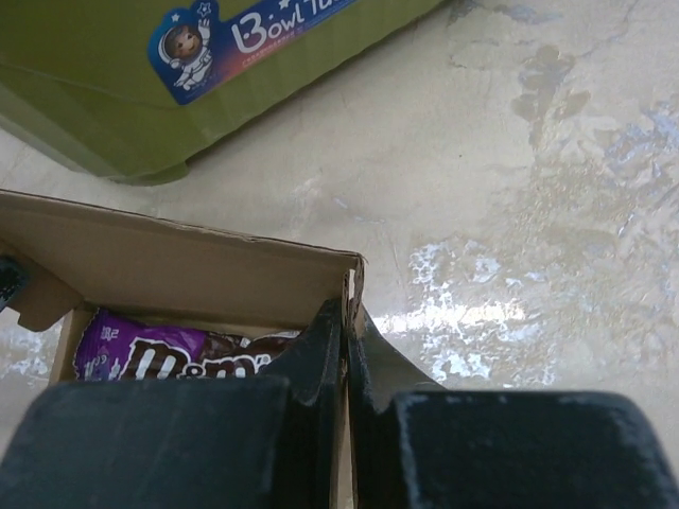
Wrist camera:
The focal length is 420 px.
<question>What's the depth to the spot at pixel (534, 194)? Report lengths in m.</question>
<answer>about 0.237 m</answer>
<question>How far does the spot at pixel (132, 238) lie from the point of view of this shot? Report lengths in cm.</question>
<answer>about 13.6 cm</answer>
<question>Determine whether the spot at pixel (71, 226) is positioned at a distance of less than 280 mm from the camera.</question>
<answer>yes</answer>
